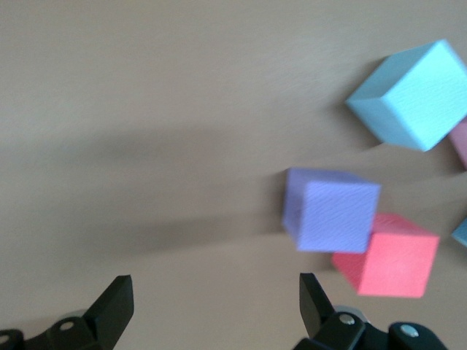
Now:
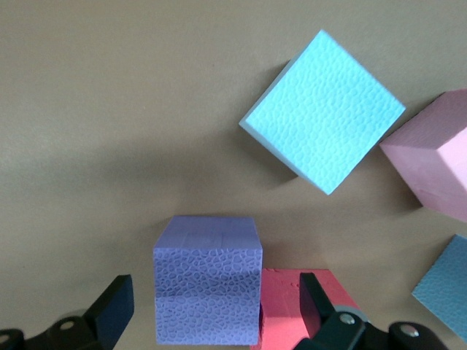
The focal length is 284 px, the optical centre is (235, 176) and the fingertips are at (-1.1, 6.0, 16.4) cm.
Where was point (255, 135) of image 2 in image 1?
[370, 109]
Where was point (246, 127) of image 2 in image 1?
[367, 102]
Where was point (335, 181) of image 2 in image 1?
[433, 142]
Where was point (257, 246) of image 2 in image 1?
[374, 185]
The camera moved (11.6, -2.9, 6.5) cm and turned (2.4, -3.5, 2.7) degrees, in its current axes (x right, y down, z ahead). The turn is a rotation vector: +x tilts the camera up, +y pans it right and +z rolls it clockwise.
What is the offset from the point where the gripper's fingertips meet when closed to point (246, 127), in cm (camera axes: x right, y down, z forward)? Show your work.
Match in image 1: (367, 102)
Lens distortion: small
Corrected for the turn = (367, 102) rotated by (-2.4, 3.5, -2.7) degrees = (384, 106)
Parallax in x = 384 - 246 = 138 px
Pixels from centre = 384 - 235 = 149 px
Depth = (focal length * move right - pixels from centre * move ahead) / parallax = (284 * 11.6 - 149 * 6.5) / 138 = (3294.4 - 968.5) / 138 = 2325.9 / 138 = 16.9 cm
Right of the camera = (x - centre x) * depth / focal length = (246 - 235) * 16.9 / 284 = 0.7 cm
Down from the camera = (y - centre y) * depth / focal length = (127 - 176) * 16.9 / 284 = -2.9 cm
Offset = (right, down, depth) - fingertips = (0.7, -2.9, 16.9) - (-1.1, 6.0, 16.4) = (1.8, -8.9, 0.5) cm
Between the fingers? no
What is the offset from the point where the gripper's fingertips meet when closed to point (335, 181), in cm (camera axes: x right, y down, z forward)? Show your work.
Match in image 1: (433, 142)
Lens distortion: small
Corrected for the turn = (433, 142) rotated by (-2.4, 3.5, -2.7) degrees = (457, 143)
Parallax in x = 457 - 335 = 122 px
Pixels from centre = 457 - 235 = 222 px
Depth = (focal length * move right - pixels from centre * move ahead) / parallax = (284 * 11.6 - 222 * 6.5) / 122 = (3294.4 - 1443) / 122 = 1851.4 / 122 = 15.2 cm
Right of the camera = (x - centre x) * depth / focal length = (335 - 235) * 15.2 / 284 = 5.4 cm
Down from the camera = (y - centre y) * depth / focal length = (181 - 176) * 15.2 / 284 = 0.3 cm
Offset = (right, down, depth) - fingertips = (5.4, 0.3, 15.2) - (-1.1, 6.0, 16.4) = (6.5, -5.7, -1.2) cm
Between the fingers? no
